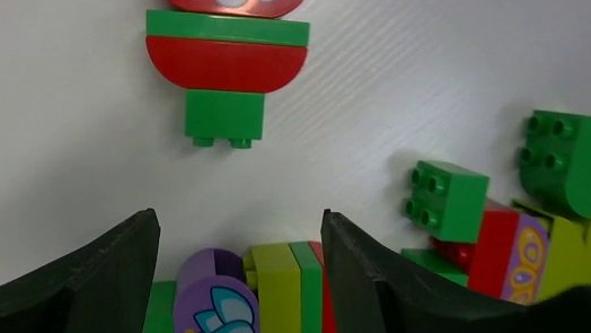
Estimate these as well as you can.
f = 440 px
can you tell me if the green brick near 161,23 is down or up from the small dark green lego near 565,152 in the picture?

up

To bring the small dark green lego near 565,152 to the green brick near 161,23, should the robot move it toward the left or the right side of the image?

left

